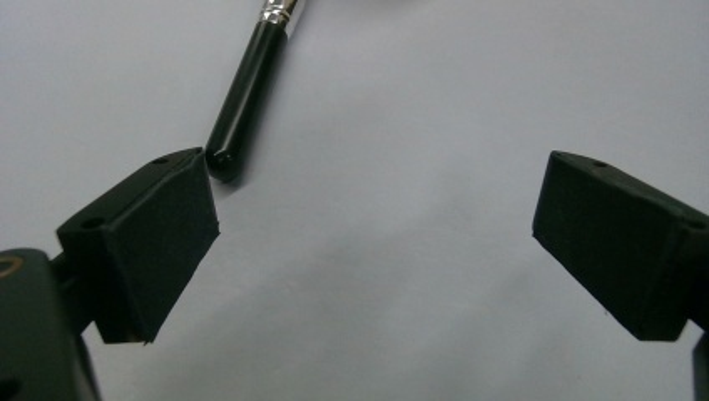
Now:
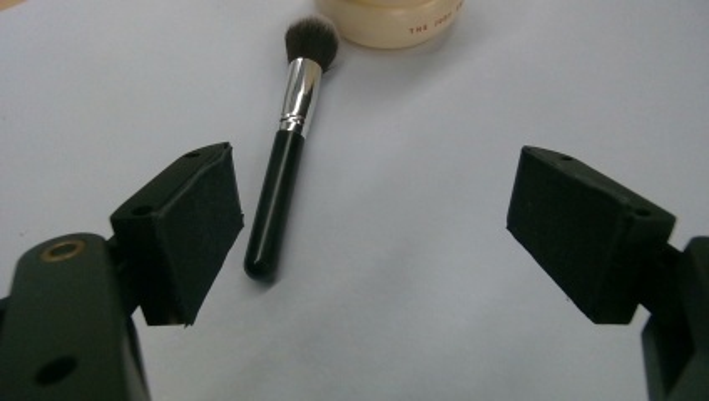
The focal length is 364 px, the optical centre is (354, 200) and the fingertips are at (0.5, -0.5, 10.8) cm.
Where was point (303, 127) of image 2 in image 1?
[288, 24]
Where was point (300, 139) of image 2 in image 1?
[282, 35]
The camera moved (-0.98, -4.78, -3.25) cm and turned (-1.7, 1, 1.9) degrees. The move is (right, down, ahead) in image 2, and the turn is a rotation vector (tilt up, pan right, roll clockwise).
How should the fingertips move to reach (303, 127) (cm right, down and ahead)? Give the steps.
Match in image 1: (288, 24)
Lens distortion: small
With the camera's turn undone = (288, 24) rotated by (1.7, -1, -1.9) degrees = (274, 12)
Disparity in y = 12 - 127 = -115 px
Pixels from centre = 12 - 200 = -188 px
Depth = (focal length * move down - pixels from centre * move ahead) / disparity = (364 * (-4.78) - (-188) * (-3.25)) / (-115) = (-1739.92 - 611) / (-115) = -2350.92 / (-115) = 20.4 cm
Right of the camera = (x - centre x) * depth / focal length = (303 - 354) * 20.4 / 364 = -2.9 cm
Down from the camera = (y - centre y) * depth / focal length = (127 - 200) * 20.4 / 364 = -4.1 cm
Offset = (right, down, depth) - fingertips = (-2.9, -4.1, 20.4) - (0.5, -0.5, 10.8) = (-3.4, -3.6, 9.6) cm
Between the fingers? no
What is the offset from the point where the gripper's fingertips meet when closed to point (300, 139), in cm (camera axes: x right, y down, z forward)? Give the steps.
Match in image 1: (282, 35)
Lens distortion: small
With the camera's turn undone = (282, 35) rotated by (1.7, -1, -1.9) degrees = (269, 24)
Disparity in y = 24 - 139 = -115 px
Pixels from centre = 24 - 200 = -176 px
Depth = (focal length * move down - pixels from centre * move ahead) / disparity = (364 * (-4.78) - (-176) * (-3.25)) / (-115) = (-1739.92 - 572) / (-115) = -2311.92 / (-115) = 20.1 cm
Right of the camera = (x - centre x) * depth / focal length = (300 - 354) * 20.1 / 364 = -3.0 cm
Down from the camera = (y - centre y) * depth / focal length = (139 - 200) * 20.1 / 364 = -3.4 cm
Offset = (right, down, depth) - fingertips = (-3.0, -3.4, 20.1) - (0.5, -0.5, 10.8) = (-3.5, -2.9, 9.3) cm
Between the fingers? no
